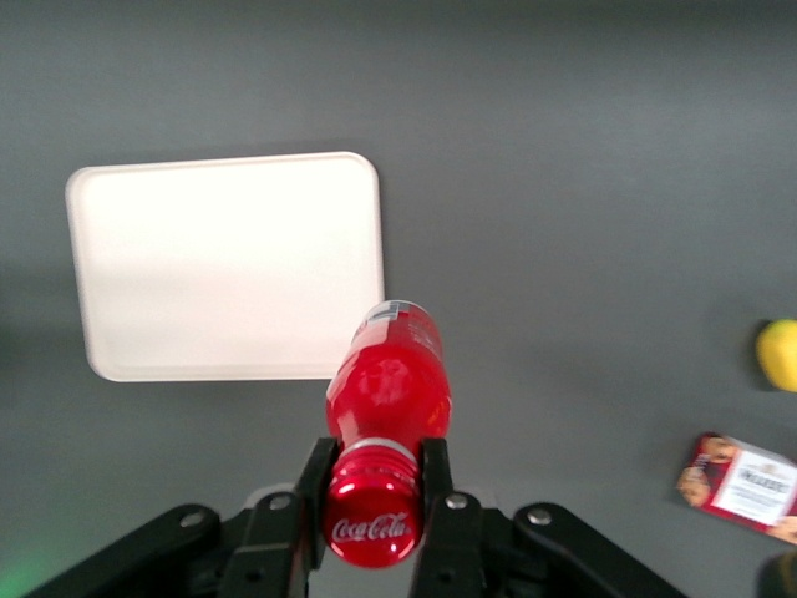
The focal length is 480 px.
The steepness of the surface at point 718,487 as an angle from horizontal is 11 deg.
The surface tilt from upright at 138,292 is 89 deg.
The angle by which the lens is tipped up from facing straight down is 9 deg.
